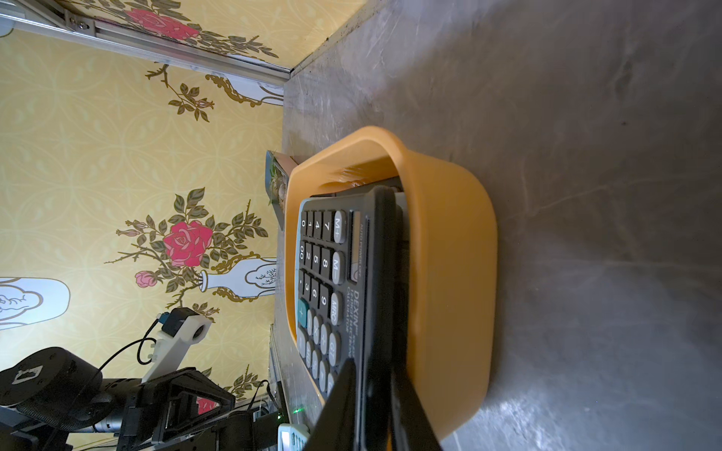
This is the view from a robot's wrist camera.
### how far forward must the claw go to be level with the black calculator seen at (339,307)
approx. 2.0 cm

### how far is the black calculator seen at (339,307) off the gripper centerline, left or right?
left by 1.3 cm

